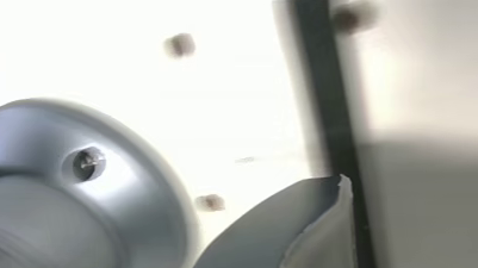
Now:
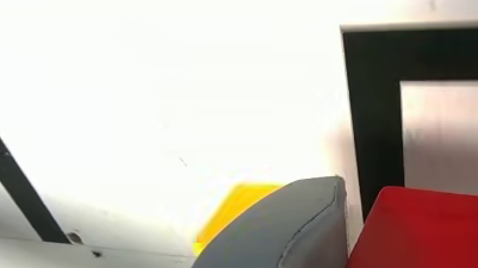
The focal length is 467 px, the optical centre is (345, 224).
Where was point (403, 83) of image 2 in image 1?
out of view
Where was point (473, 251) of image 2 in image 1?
out of view
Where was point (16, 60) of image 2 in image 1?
[467, 119]
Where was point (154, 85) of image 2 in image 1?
out of view
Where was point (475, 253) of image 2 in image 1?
out of view
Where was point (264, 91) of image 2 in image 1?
out of view
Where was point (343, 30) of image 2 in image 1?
out of view
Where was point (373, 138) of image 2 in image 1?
out of view
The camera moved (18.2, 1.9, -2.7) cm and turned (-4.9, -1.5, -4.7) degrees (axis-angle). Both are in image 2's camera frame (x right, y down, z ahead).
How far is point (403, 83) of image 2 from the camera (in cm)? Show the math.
Same point in image 1: out of view, so can't triangulate
Estimated depth ≈ 15.3 cm
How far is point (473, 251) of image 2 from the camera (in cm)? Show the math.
Same point in image 1: out of view, so can't triangulate
Estimated depth ≈ 11.6 cm
